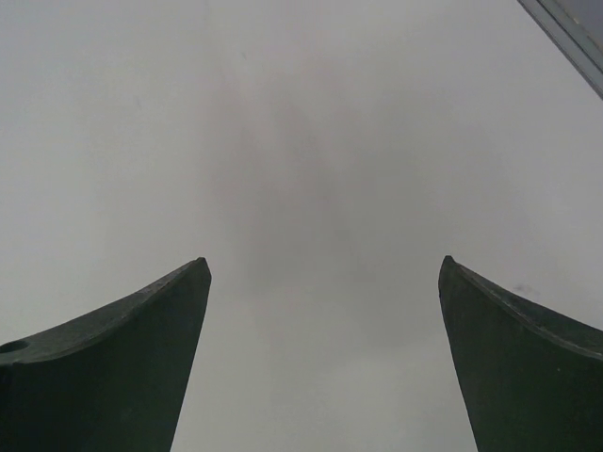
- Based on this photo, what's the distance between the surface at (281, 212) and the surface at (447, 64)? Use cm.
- ~16.4 cm.
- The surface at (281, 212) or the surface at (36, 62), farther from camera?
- The surface at (36, 62).
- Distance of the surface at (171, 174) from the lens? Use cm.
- ~29.9 cm.
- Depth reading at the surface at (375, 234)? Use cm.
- ~25.4 cm.
